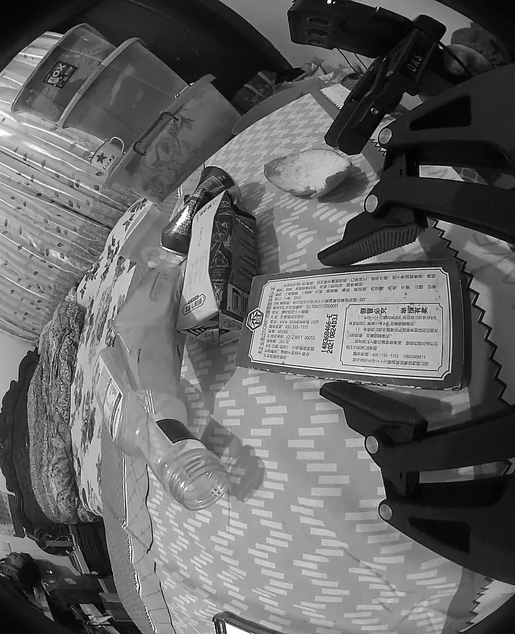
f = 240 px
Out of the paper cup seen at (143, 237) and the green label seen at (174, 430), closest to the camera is the green label.
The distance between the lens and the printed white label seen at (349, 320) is 10.8 centimeters.
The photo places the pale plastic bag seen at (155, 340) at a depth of 13.4 centimeters.
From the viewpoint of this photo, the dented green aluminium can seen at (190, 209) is 20.7 centimeters away.
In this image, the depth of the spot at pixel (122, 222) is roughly 110.1 centimeters.
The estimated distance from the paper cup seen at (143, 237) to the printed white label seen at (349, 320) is 26.6 centimeters.
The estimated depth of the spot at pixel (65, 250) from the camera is 116.4 centimeters.
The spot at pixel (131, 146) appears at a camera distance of 46.9 centimeters.
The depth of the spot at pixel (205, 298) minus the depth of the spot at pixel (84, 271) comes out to -121.3 centimeters.
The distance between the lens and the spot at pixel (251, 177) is 27.8 centimeters.
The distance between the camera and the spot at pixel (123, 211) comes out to 118.7 centimeters.
